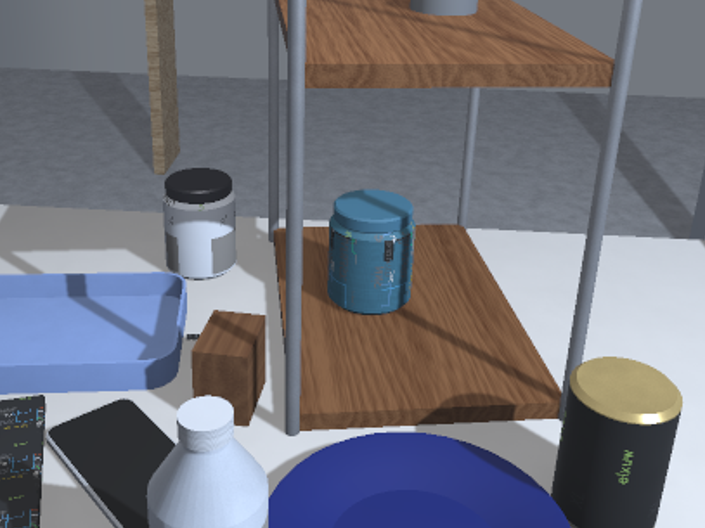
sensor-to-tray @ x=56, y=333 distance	808 millimeters
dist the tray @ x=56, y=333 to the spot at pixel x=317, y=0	405 millimeters
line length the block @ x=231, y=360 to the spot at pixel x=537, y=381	269 millimeters
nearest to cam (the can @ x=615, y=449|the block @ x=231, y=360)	the can
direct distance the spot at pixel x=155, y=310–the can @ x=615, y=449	475 millimeters
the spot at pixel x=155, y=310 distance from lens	851 millimeters
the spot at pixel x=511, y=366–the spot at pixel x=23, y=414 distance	417 millimeters
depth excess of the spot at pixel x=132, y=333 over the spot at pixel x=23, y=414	129 millimeters
